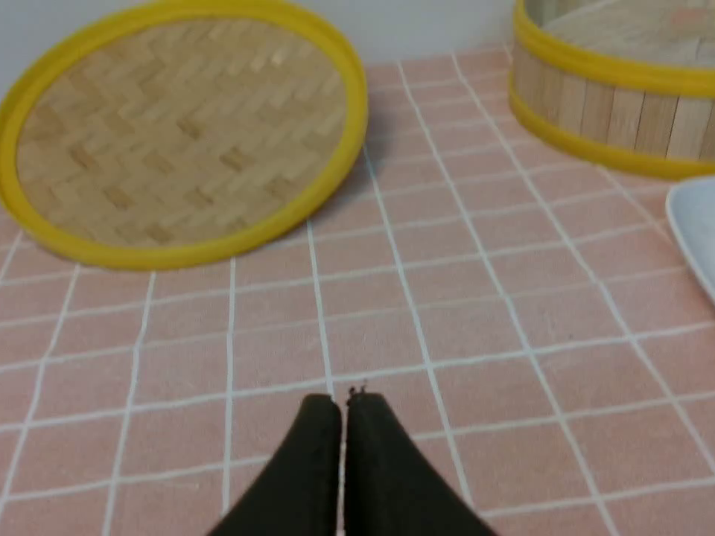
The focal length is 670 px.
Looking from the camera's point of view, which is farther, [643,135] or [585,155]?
[585,155]

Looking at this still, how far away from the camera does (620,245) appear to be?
0.375 m

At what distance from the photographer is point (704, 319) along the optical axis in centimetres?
32.6

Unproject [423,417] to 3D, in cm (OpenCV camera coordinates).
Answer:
(2.9, 6.5, 29.3)

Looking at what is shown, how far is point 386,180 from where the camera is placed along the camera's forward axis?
17.73 inches

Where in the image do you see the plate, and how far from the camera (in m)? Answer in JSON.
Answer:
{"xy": [713, 216], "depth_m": 0.367}

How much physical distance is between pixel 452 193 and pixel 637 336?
0.153 metres

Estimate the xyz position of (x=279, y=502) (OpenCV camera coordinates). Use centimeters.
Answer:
(-0.9, 2.8, 7.9)

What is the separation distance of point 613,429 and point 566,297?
0.083 meters

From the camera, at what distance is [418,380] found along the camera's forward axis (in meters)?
0.310

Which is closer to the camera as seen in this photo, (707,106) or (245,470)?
(245,470)

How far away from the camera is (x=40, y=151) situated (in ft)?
1.492

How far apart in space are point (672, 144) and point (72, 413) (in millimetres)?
361

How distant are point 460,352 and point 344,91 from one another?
22.3 cm

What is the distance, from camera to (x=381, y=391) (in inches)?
12.06

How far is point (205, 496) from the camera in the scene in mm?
270

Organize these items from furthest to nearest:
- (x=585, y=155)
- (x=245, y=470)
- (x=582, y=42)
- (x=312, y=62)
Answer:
(x=582, y=42) → (x=312, y=62) → (x=585, y=155) → (x=245, y=470)

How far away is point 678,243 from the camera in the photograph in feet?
1.109
